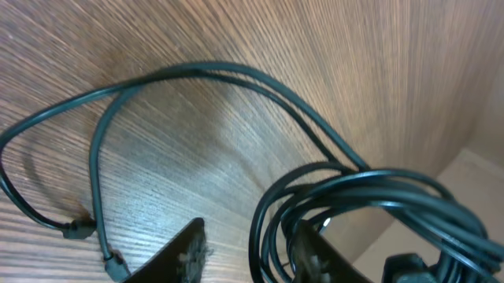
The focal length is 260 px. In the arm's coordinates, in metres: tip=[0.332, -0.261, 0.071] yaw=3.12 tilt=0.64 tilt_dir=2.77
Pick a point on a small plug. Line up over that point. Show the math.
Small plug: pixel (81, 229)
Going straight down, the gripper lands at: (168, 127)
Gap right in the image ≈ -0.064 m
Gap up in the image ≈ -0.048 m
Image right, in the arm's axes = (cos(yaw), sin(yaw)) = (cos(3.12), sin(3.12)) = (-1.000, 0.022)
Image up, in the arm's axes = (-sin(yaw), cos(yaw)) = (-0.022, -1.000)
Move = gap right × image right + gap up × image up = -0.064 × (-1.000, 0.022) + (-0.048) × (-0.022, -1.000) = (0.065, 0.047) m
New position = tip + move = (0.332, -0.261) + (0.065, 0.047) = (0.397, -0.214) m
Distance to move = √(0.065² + 0.047²) = 0.080 m
Lined up already (within 0.02 m)? 0.080 ≥ 0.02, so no
